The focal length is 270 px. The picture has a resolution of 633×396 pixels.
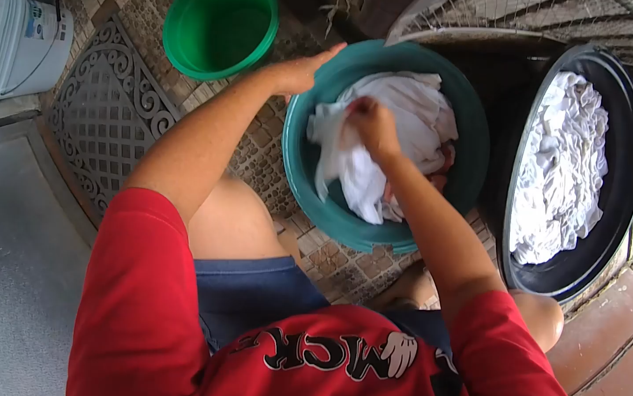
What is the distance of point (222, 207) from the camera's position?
0.947 ft

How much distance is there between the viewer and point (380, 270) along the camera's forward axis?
637mm

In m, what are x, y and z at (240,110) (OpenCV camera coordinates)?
(-0.080, -0.091, 0.267)

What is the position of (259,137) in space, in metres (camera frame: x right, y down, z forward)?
(-0.116, -0.123, 0.537)

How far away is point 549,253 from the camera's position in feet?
1.558

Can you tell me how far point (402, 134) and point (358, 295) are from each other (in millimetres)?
408

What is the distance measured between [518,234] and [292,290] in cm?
48.6

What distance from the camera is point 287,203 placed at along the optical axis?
0.584 metres

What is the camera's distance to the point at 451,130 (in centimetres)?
47.7

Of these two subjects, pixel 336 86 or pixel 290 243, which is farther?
pixel 290 243

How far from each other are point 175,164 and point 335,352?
206 millimetres

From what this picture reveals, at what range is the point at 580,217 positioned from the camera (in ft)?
1.477

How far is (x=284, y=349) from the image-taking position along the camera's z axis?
20.2cm

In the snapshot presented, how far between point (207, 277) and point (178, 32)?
1.303ft

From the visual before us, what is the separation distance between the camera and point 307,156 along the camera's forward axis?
507 millimetres

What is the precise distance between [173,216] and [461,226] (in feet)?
0.981

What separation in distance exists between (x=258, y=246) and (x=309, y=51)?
0.389 meters

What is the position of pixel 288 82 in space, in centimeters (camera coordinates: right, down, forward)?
(-3.7, -14.4, 31.8)

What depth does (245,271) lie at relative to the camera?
0.299m
